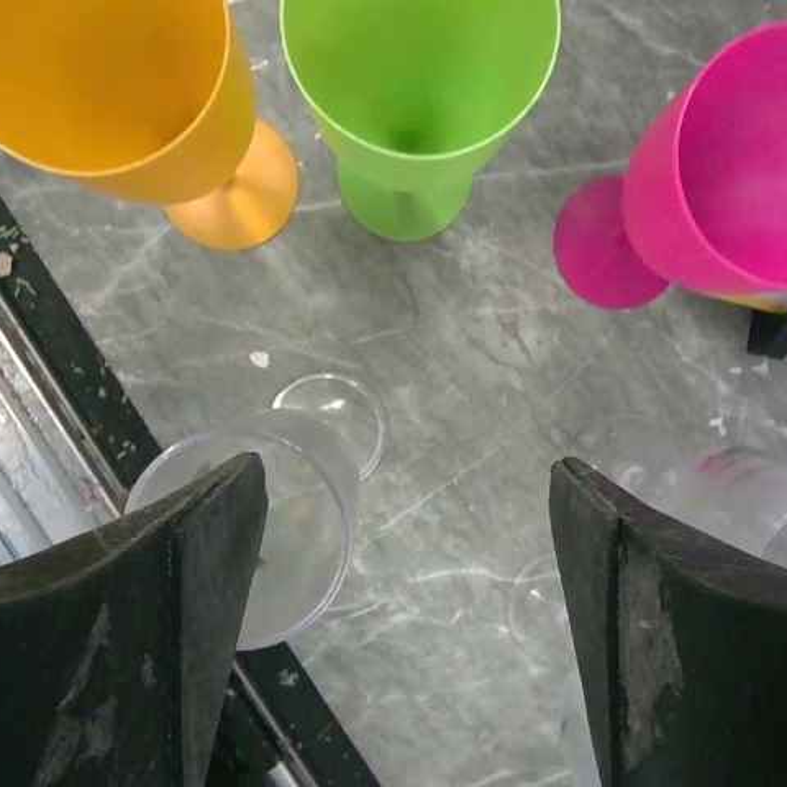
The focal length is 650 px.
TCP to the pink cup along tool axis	0.153 m
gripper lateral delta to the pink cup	right by 0.145 m
